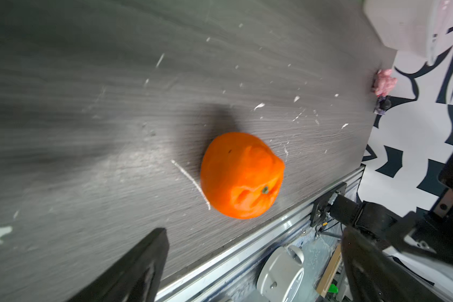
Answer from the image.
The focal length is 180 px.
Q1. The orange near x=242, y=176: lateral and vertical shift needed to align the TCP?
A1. Left: 5mm / up: 2mm

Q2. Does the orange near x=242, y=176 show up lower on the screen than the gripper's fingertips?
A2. No

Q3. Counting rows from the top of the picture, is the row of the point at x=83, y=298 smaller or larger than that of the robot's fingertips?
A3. Larger

